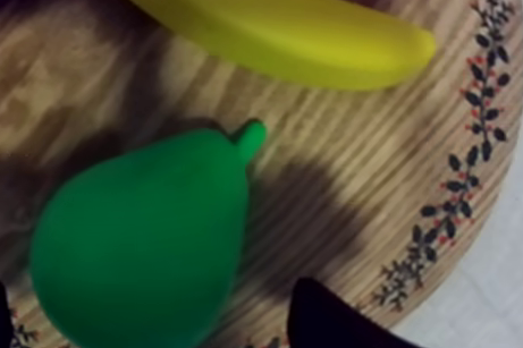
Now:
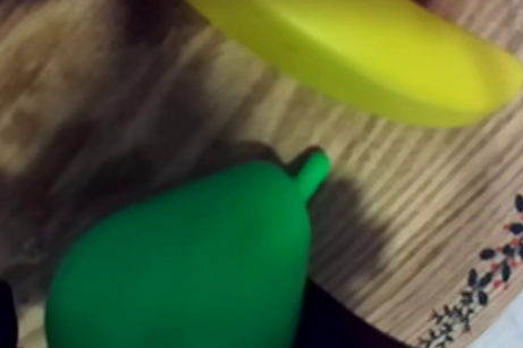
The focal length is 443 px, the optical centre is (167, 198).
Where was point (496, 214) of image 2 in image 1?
[431, 173]
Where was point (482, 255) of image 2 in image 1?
[423, 212]
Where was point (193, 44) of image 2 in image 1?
[148, 41]
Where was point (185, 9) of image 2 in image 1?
[140, 14]
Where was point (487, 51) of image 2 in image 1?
[388, 22]
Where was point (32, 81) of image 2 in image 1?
[23, 75]
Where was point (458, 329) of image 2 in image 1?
[411, 285]
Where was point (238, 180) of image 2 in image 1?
[182, 139]
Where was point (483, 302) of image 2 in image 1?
[432, 258]
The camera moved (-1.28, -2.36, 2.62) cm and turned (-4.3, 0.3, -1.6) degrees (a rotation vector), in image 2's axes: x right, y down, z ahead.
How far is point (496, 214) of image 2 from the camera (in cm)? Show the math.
Same point in image 1: (431, 173)
Lens distortion: too large to triangulate
Estimated depth ≈ 12.4 cm
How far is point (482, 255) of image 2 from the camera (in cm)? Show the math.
Same point in image 1: (423, 212)
Lens distortion: too large to triangulate
Estimated depth ≈ 12.9 cm
